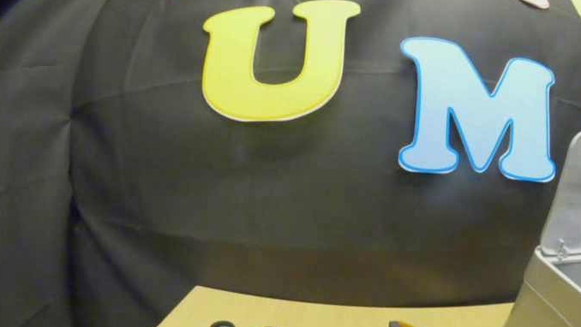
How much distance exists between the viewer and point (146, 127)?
59.6cm

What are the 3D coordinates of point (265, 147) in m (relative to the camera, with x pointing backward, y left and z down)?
(-0.548, 0.051, -0.037)

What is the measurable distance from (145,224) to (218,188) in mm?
248

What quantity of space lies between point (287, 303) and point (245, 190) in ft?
1.13

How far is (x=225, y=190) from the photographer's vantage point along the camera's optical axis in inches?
22.45

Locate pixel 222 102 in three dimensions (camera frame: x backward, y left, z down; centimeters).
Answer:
(-54.8, 14.2, -14.7)

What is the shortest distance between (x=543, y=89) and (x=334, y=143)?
20.87 inches

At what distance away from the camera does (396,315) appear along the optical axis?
533 millimetres

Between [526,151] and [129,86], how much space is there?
3.142 ft

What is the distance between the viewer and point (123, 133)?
0.61 meters

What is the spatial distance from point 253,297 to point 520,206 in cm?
71.7

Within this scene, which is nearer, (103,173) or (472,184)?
(472,184)

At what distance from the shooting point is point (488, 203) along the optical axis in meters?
0.47

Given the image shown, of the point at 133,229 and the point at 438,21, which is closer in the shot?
the point at 438,21

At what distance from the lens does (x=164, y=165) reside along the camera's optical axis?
59.3 centimetres

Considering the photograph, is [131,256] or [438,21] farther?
[131,256]

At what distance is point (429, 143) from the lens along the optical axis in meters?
0.49

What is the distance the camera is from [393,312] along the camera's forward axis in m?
0.55

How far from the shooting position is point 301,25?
0.52m

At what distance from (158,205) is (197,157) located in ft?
0.56

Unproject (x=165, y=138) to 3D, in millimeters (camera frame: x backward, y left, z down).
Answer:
(-587, 287, -75)
